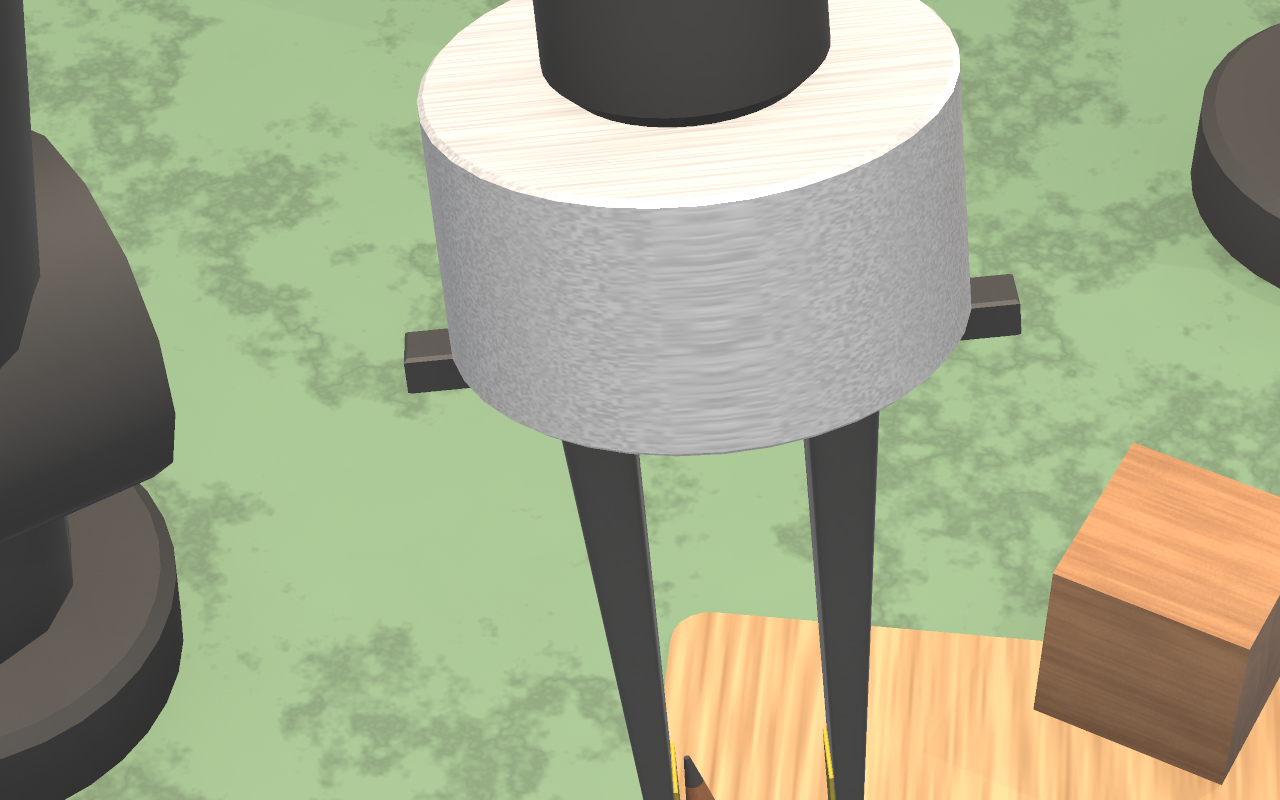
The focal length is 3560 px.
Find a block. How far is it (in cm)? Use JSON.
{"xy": [1167, 615], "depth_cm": 95.5}
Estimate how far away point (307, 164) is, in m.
1.170
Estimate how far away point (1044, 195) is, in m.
1.165
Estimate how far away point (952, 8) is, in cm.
123.4
